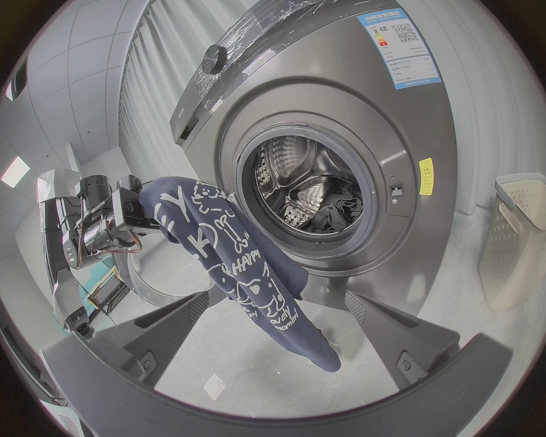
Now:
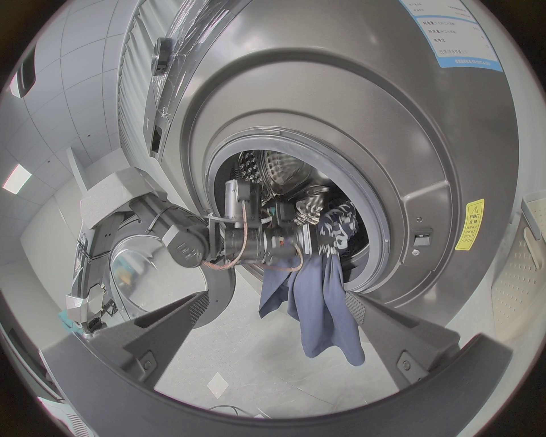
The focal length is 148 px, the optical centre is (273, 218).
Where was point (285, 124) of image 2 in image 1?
[306, 120]
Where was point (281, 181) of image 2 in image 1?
[285, 174]
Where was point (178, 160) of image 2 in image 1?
[209, 146]
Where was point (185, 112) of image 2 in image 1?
[229, 106]
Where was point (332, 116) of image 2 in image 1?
[336, 116]
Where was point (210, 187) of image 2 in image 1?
[240, 167]
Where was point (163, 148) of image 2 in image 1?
[194, 136]
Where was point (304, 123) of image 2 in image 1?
[320, 120]
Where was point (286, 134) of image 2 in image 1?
[309, 126]
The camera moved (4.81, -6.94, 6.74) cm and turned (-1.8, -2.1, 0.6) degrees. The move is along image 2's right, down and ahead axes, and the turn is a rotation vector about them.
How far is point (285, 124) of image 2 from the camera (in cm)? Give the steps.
Same point in image 1: (306, 120)
Lens distortion: too large to triangulate
Estimated depth ≈ 12.4 cm
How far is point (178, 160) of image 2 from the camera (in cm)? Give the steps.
Same point in image 1: (209, 146)
Lens distortion: too large to triangulate
Estimated depth ≈ 26.1 cm
